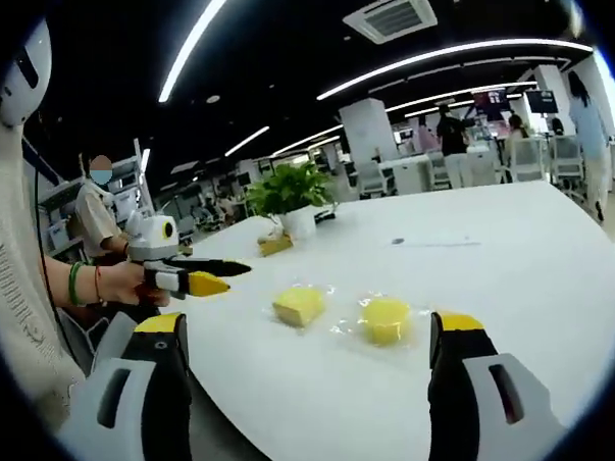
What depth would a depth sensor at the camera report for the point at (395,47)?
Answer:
2.42m.
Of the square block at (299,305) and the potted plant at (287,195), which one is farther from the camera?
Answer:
The potted plant.
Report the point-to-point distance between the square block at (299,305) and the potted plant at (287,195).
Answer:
0.49m.
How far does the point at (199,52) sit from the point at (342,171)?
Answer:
4.12m.
